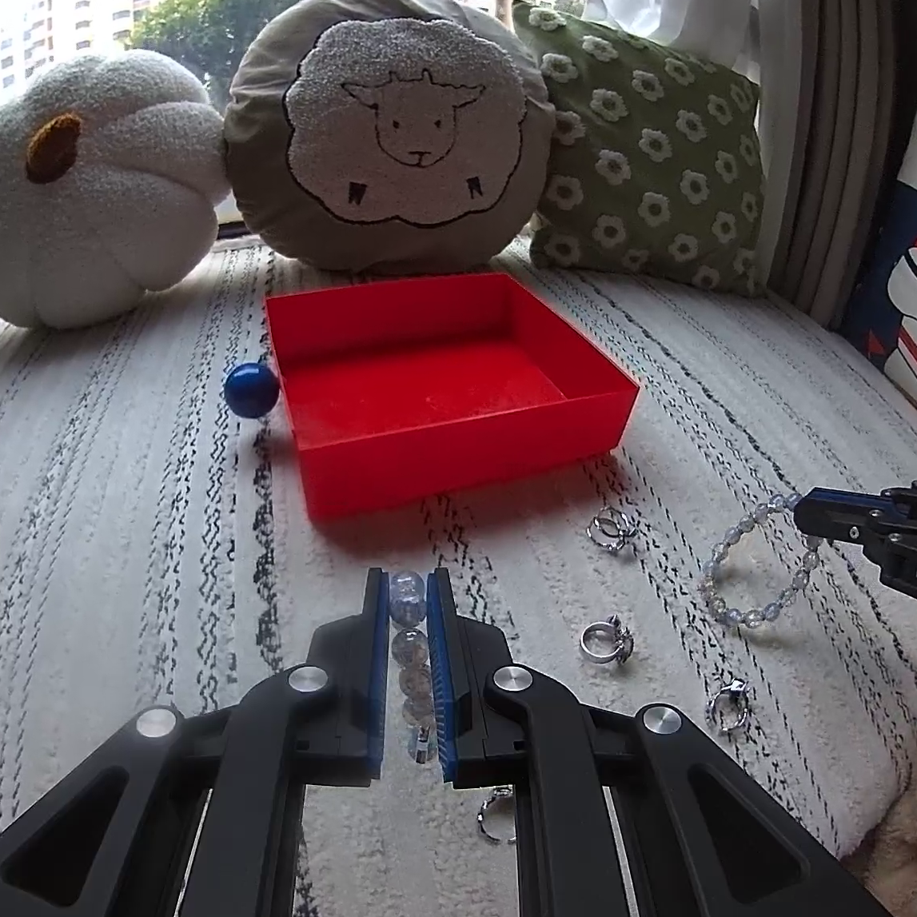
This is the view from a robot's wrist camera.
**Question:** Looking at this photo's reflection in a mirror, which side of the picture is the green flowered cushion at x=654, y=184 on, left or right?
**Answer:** left

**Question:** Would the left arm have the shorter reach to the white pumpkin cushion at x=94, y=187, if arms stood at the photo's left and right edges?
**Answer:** yes

